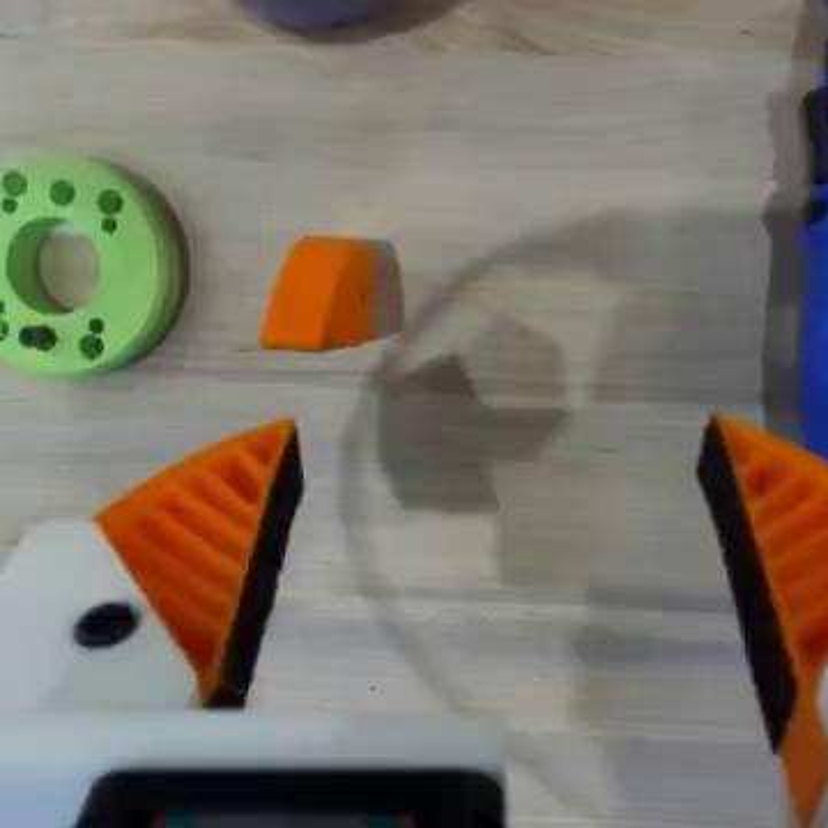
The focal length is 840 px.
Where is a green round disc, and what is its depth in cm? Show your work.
Location: (51, 192)
Edge pixels: (65, 155), (65, 373)
Size in pixels = 373 - 155 = 218 px
Actual size ≈ 8.6 cm
Depth = focal length * actual size / size in pixels = 840 * 8.6 / 218 = 33.1 cm
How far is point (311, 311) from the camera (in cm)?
27.2
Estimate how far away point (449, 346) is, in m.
0.351
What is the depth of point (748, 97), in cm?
33.8
